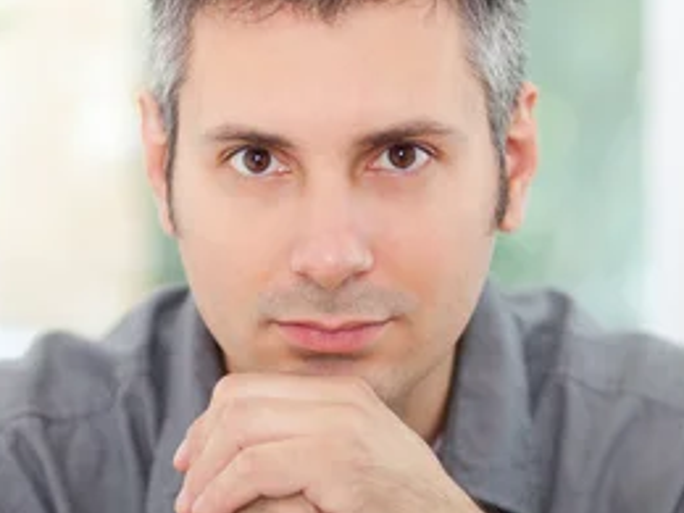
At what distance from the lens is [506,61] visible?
4.94 feet

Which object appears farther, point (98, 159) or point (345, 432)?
point (98, 159)

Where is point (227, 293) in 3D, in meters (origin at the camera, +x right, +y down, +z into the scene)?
(-0.08, 0.02, 1.42)

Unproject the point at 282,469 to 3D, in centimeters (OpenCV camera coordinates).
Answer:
(-4, 13, 132)

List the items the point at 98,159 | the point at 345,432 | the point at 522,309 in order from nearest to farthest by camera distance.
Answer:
the point at 345,432
the point at 522,309
the point at 98,159

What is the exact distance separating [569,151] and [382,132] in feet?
3.38

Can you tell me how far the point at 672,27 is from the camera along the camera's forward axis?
2.14 meters

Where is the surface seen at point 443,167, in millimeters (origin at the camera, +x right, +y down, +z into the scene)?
(67, -60, 1425)

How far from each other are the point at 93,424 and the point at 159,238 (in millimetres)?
1119

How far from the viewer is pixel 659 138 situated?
2151 mm

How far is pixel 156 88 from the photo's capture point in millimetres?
1517

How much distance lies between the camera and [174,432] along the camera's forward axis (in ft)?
5.04

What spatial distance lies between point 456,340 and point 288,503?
0.26m

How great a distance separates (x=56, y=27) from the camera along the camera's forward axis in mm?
2687

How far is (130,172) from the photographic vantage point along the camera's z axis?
105 inches

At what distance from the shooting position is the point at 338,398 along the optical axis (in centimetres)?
133

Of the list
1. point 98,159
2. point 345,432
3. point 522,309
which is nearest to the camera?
point 345,432

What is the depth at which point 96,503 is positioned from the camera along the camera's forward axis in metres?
1.52

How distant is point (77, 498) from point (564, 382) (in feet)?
1.24

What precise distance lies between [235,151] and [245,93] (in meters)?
0.05

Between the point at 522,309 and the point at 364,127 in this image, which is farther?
the point at 522,309

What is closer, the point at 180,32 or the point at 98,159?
the point at 180,32

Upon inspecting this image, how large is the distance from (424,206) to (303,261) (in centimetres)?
10
